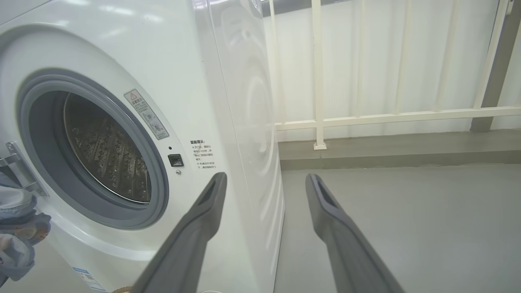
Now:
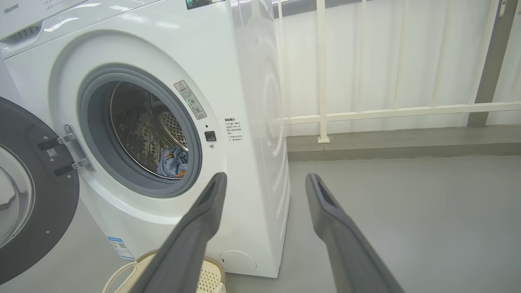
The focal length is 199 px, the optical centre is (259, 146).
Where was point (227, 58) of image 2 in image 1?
[189, 60]
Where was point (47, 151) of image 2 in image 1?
out of view
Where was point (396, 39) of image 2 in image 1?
[397, 38]
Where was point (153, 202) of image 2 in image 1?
[118, 234]
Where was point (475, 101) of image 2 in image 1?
[481, 105]
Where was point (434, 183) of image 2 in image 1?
[441, 196]
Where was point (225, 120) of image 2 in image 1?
[191, 143]
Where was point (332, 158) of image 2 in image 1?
[329, 167]
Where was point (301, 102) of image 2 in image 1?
[295, 107]
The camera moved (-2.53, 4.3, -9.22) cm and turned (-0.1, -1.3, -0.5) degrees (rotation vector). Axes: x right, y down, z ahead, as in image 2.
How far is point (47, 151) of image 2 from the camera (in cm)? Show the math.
Match in image 1: out of view, so can't triangulate
Estimated depth ≈ 45.8 cm
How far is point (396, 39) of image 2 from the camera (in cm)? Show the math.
Match in image 1: (397, 38)
Lens distortion: too large to triangulate
Estimated depth ≈ 93.3 cm
